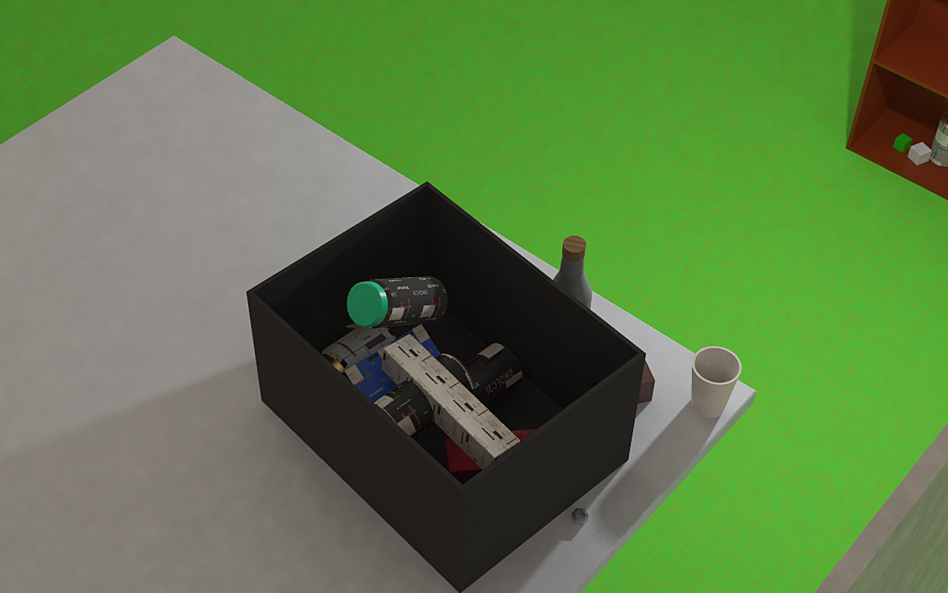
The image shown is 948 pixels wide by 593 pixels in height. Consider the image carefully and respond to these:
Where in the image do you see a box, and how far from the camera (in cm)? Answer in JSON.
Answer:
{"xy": [449, 402], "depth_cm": 177.7}

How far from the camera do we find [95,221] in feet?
7.31

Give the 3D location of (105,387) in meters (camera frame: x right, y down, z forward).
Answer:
(-0.501, 0.123, 2.017)

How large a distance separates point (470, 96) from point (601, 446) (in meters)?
1.94

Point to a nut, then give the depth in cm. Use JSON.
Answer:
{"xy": [581, 513], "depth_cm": 189.1}

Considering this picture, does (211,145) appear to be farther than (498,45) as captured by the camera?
No

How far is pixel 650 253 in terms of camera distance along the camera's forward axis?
332.9 centimetres

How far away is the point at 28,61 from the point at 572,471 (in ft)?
7.87

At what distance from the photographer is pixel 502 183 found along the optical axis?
3.47 metres

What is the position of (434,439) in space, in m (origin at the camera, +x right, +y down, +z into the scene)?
(-0.053, 0.190, 1.966)

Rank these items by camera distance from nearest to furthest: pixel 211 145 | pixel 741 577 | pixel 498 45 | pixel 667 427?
pixel 667 427, pixel 211 145, pixel 741 577, pixel 498 45

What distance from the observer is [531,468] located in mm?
1747

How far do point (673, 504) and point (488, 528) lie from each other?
118.6cm

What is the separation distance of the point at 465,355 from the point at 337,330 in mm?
182

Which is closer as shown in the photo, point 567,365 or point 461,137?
point 567,365

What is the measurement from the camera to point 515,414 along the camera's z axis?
1996 millimetres

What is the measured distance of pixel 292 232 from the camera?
222.0cm

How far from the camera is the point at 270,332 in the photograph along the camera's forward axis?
1851 millimetres

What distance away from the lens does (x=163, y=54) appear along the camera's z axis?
2.49 meters
